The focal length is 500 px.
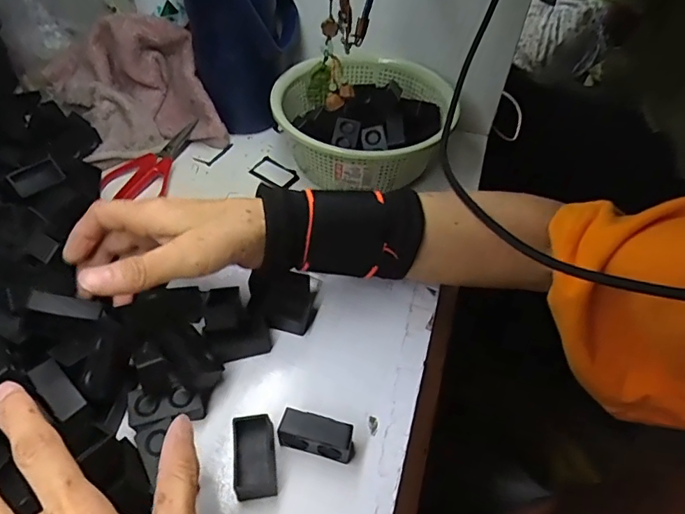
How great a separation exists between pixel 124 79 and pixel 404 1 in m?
0.322

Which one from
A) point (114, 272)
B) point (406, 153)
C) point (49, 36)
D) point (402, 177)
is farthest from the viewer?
point (49, 36)

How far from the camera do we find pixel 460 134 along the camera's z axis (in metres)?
0.589

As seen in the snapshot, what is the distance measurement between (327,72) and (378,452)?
0.274 metres

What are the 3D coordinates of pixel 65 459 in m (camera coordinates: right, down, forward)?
(-0.119, 0.087, 0.211)

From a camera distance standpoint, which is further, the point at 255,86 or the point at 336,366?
the point at 255,86

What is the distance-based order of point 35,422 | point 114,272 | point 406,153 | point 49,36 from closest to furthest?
point 35,422, point 114,272, point 406,153, point 49,36

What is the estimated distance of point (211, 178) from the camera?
517mm

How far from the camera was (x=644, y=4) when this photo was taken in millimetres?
709

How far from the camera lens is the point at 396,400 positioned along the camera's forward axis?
0.324 m

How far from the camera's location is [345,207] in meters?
0.320

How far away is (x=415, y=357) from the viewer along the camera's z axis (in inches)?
13.54

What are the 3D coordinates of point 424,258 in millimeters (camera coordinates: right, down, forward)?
(56, 1, 345)

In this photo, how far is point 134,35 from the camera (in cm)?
51.7

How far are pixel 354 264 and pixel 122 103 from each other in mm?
338

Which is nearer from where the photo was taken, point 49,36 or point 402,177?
point 402,177

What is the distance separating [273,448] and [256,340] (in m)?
0.073

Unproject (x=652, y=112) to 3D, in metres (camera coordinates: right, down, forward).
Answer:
(0.510, -0.238, 0.847)

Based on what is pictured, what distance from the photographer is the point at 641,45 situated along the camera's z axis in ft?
2.557

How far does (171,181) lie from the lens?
51.2 centimetres

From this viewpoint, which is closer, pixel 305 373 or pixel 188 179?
pixel 305 373

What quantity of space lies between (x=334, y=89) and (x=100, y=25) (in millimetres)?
306

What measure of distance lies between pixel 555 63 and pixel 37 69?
0.666m
